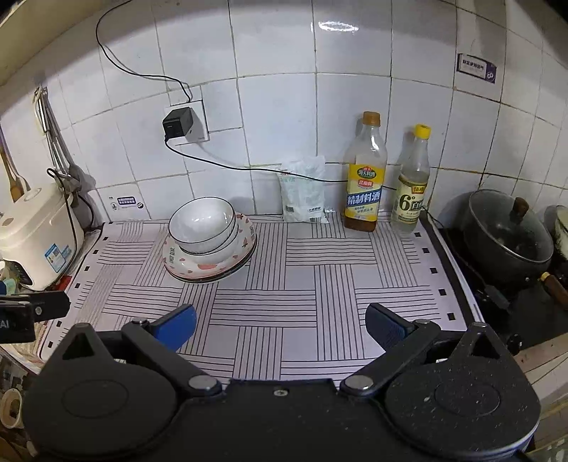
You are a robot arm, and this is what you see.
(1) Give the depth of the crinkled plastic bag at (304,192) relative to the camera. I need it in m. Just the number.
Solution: 0.539
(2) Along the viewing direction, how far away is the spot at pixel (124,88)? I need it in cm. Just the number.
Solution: 41.9
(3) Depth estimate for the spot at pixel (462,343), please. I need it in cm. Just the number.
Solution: 6.6
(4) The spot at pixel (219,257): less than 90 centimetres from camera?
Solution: Yes
